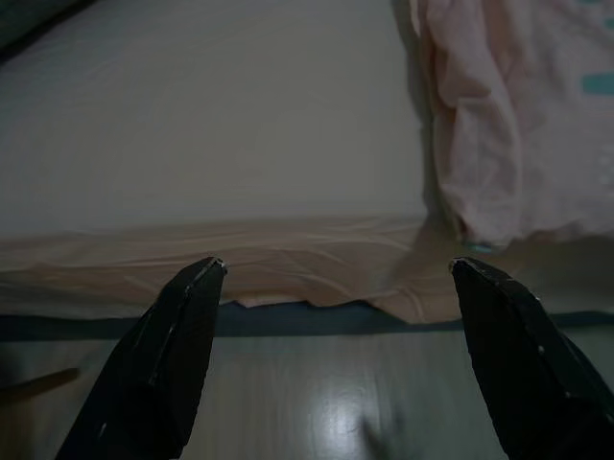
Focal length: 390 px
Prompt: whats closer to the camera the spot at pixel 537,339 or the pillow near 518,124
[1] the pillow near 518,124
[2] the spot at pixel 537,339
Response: 2

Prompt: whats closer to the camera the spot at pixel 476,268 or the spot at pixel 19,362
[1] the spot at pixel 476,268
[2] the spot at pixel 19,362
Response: 1

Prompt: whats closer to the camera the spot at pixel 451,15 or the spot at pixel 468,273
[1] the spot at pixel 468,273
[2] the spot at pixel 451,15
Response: 1

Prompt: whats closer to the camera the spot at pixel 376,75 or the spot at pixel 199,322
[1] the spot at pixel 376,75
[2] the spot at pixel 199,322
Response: 2

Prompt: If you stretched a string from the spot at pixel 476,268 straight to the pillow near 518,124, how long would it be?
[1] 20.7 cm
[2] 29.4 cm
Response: 2

